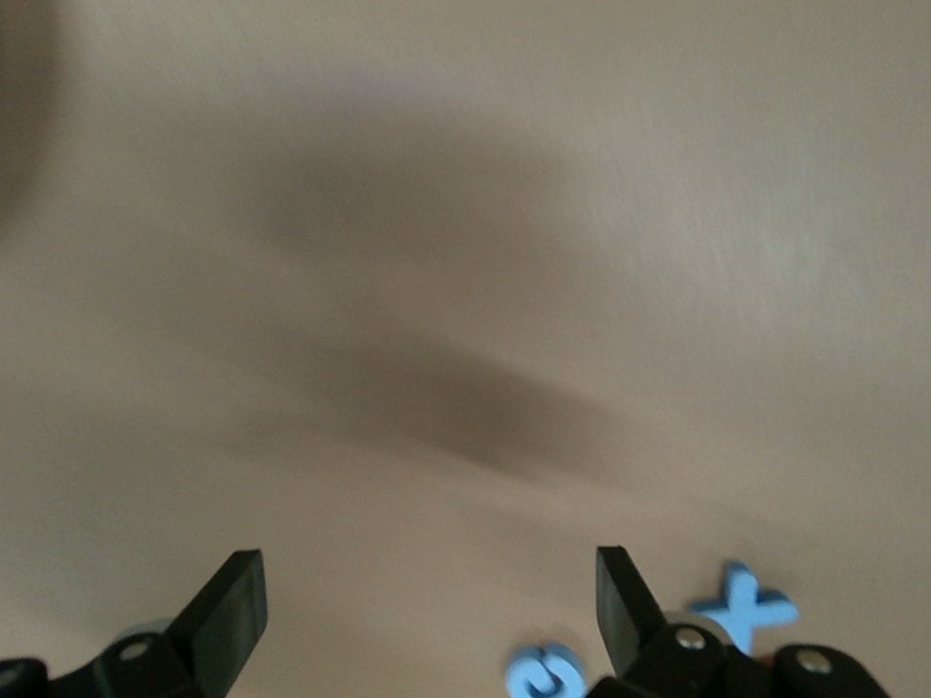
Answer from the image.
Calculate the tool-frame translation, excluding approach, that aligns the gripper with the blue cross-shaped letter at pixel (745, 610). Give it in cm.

12.0 cm to the right; 4.8 cm down.

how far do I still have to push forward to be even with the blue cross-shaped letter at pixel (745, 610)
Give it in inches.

Approximately 2.0 in.

